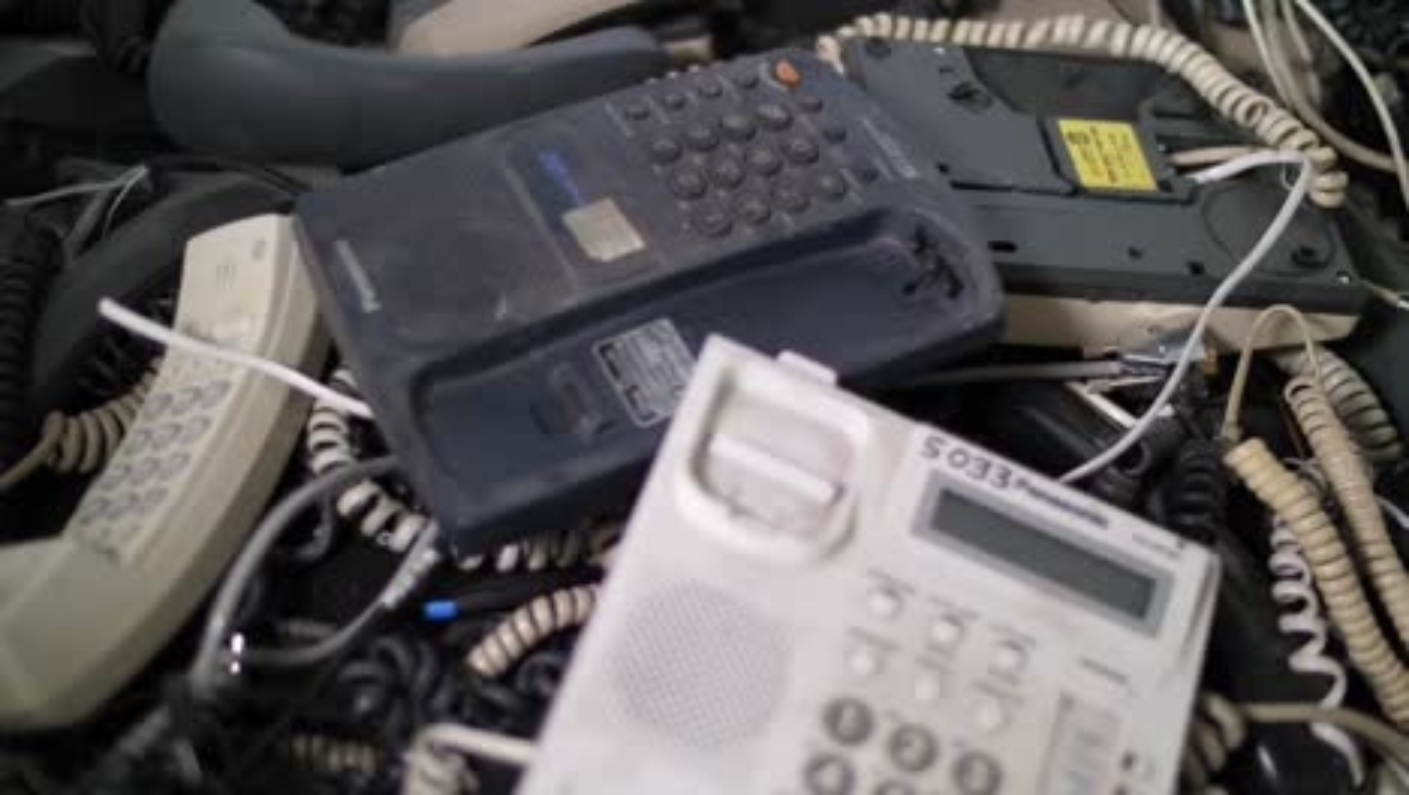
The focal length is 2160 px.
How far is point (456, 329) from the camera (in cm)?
63.5
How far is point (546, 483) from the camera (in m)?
0.613
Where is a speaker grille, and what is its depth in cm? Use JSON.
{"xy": [699, 667], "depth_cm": 56.9}
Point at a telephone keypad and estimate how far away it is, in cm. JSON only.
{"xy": [748, 152], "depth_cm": 69.2}
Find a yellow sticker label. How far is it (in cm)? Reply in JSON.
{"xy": [1106, 155], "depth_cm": 75.6}
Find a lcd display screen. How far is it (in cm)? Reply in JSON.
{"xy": [1043, 555], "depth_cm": 59.9}
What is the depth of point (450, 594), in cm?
66.0
